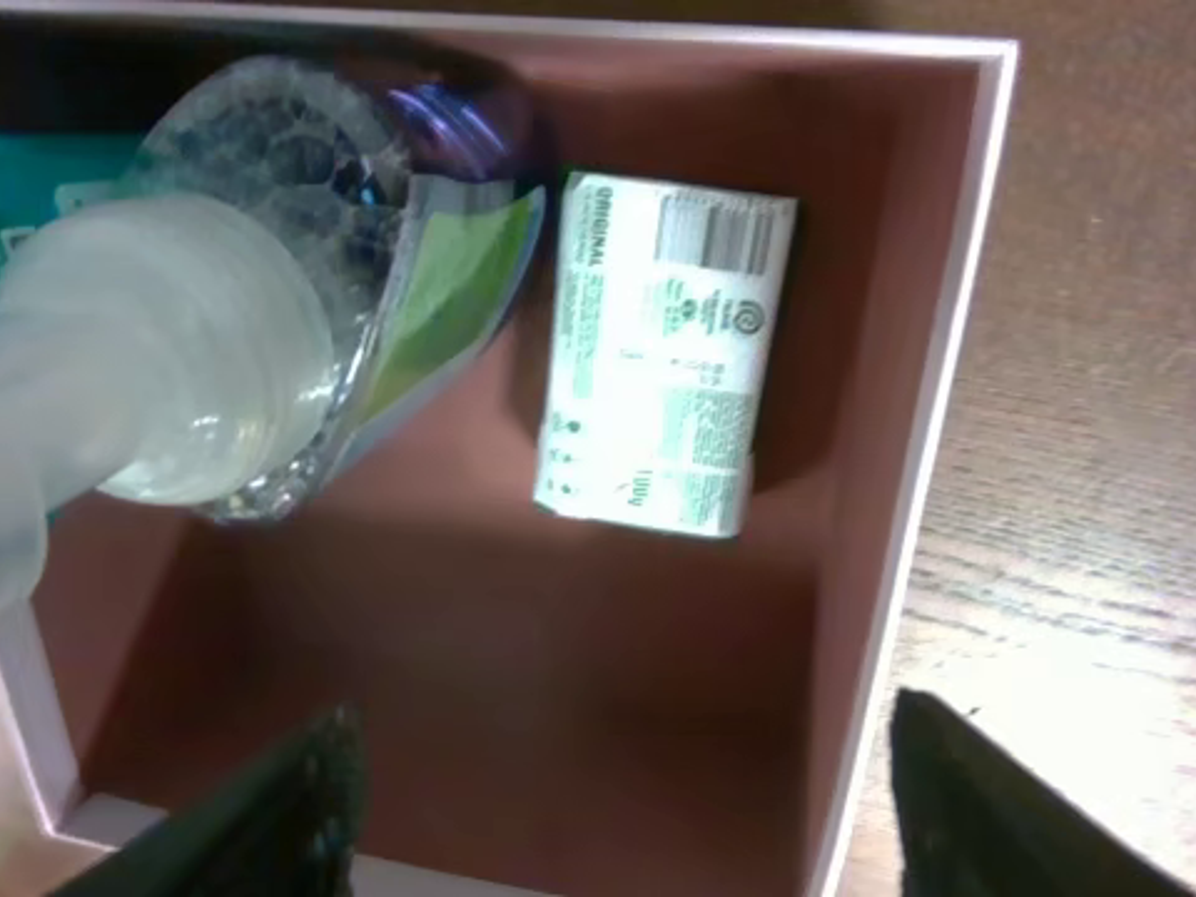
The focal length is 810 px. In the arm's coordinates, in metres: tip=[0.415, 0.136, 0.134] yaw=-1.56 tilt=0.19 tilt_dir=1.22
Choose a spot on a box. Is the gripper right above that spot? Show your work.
Box: at (609, 681)
Spot straight below the gripper: (689, 427)
Offset right in the picture ≈ -0.024 m
Offset up in the picture ≈ -0.100 m
Picture right, in the arm's axes = (cos(yaw), sin(yaw)) = (cos(-1.56), sin(-1.56)) = (0.011, -1.000)
Picture up, in the arm's axes = (-sin(yaw), cos(yaw)) = (1.000, 0.011)
Move = offset right · picture right + offset up · picture up = -0.024 · (0.011, -1.000) + (-0.100) · (1.000, 0.011) = (-0.100, 0.023) m
Target = tip + move = (0.415, 0.136) + (-0.100, 0.023) = (0.315, 0.159) m
Length of the move = √((-0.100)² + 0.023²) = 0.103 m
Lined up (within 0.02 m)? 0.103 ≥ 0.02, so no
